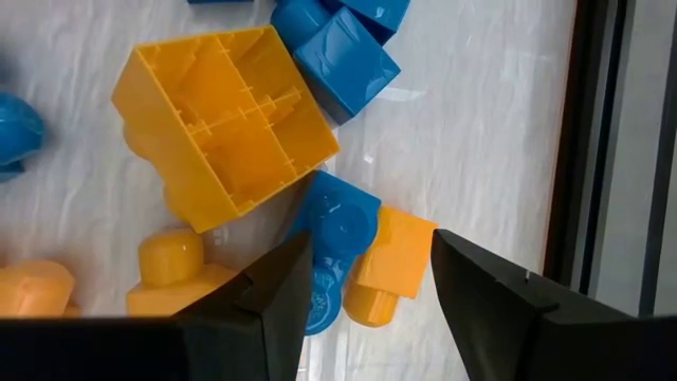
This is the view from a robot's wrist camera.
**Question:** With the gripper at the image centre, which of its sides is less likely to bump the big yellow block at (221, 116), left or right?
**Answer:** right

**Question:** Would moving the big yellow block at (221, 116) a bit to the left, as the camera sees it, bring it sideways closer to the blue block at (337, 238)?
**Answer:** no

